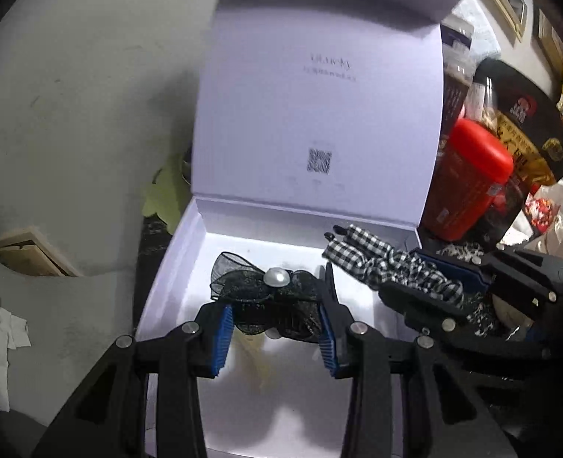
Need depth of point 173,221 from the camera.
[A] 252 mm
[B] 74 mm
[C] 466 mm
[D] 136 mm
[A] 252 mm
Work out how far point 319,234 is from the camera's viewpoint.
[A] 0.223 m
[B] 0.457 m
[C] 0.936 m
[A] 0.223 m
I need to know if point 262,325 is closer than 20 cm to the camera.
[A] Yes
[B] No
[A] Yes
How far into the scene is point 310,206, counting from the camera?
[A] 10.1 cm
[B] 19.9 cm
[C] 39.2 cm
[B] 19.9 cm
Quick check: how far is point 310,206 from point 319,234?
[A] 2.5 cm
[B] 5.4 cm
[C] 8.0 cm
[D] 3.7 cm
[D] 3.7 cm
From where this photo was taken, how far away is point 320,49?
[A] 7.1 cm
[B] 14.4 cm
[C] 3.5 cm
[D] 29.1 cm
[B] 14.4 cm
